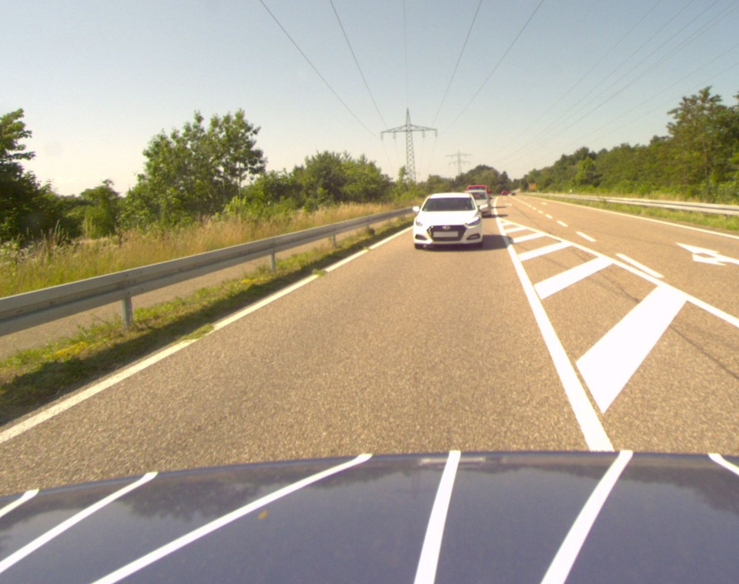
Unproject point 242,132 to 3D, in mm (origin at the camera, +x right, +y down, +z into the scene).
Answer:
(-7552, -9852, 31635)

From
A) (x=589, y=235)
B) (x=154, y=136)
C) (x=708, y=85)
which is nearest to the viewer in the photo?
(x=589, y=235)

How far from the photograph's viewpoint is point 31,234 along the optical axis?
2059cm

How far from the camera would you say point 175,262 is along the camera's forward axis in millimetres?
12788

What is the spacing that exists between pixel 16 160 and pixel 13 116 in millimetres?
1598

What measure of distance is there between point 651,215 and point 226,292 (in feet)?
65.3

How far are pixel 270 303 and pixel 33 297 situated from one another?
3929 mm

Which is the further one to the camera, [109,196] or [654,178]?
[109,196]

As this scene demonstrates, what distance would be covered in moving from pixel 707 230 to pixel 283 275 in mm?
13590

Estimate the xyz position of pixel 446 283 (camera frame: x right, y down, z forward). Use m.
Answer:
(1.43, -0.16, 9.07)

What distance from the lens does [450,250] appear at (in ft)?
44.8

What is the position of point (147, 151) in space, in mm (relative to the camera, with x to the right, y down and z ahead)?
(-12768, -8447, 31532)

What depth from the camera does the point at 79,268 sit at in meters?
10.4

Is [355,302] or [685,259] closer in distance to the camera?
[355,302]

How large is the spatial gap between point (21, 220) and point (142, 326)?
17.5 m

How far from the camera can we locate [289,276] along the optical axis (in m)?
10.5

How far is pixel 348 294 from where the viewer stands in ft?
28.2

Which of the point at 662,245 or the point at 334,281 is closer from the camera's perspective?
the point at 334,281

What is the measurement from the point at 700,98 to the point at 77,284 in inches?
1602

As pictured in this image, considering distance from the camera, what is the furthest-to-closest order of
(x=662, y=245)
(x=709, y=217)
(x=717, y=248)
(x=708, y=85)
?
1. (x=708, y=85)
2. (x=709, y=217)
3. (x=662, y=245)
4. (x=717, y=248)

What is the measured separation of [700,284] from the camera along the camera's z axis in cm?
759

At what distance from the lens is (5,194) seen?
18.5 m

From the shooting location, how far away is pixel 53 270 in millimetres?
10230
